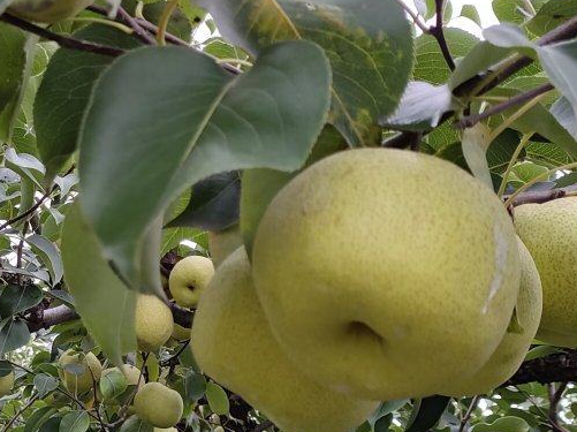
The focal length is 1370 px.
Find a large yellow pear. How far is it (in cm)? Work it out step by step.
Location: (386, 272)
Edges: (257, 233), (513, 311)
Size in pixels = sqrt((513 - 257)^2 + (311 - 233)^2) = 268 px
True size: about 8.4 cm
Distance = focal length * true size / size in pixels = 1370 * 8.4 / 268 = 42.9 cm
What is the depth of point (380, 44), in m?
0.471
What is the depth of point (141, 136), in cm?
39.7
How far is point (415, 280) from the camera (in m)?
0.421
